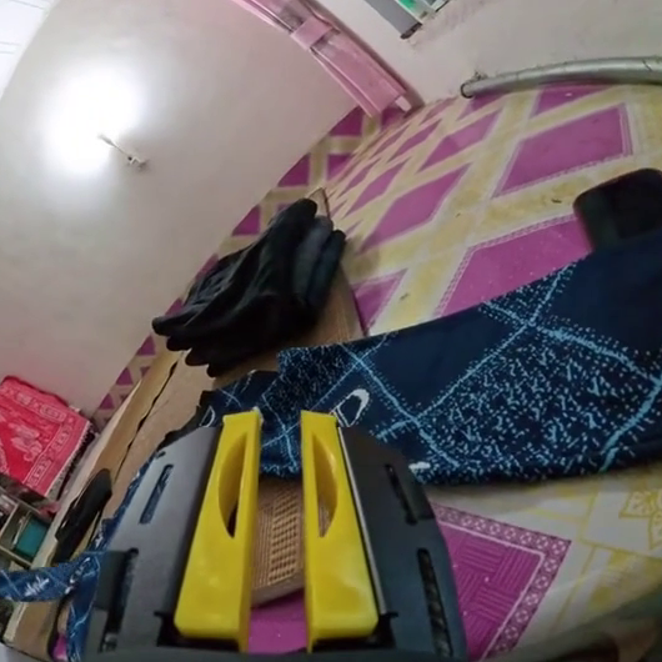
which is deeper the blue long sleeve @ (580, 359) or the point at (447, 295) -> The point at (447, 295)
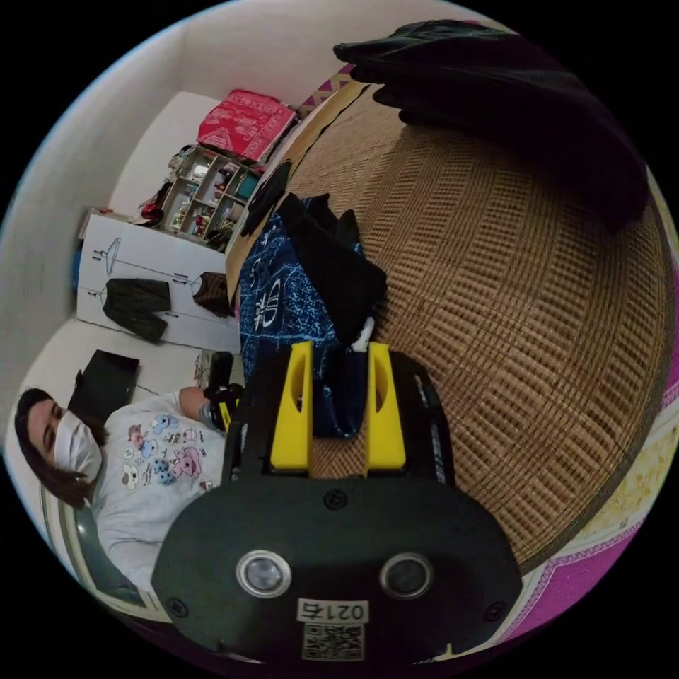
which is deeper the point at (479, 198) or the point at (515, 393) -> The point at (479, 198)
